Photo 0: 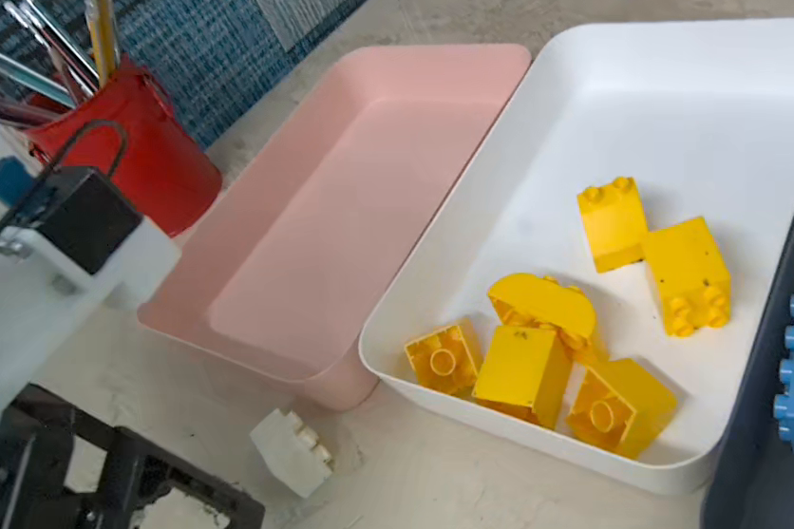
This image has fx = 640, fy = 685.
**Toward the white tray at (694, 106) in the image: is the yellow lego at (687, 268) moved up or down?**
up

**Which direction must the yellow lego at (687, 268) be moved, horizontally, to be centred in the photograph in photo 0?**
left

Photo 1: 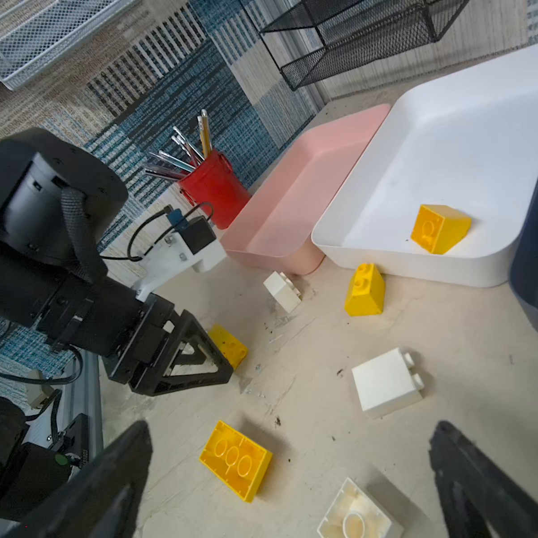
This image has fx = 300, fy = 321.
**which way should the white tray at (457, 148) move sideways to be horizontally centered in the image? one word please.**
left

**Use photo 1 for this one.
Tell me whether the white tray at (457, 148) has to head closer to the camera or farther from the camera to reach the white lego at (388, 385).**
closer

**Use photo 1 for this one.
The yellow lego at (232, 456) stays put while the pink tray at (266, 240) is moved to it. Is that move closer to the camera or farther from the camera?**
closer

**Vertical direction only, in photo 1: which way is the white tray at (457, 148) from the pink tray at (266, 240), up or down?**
up

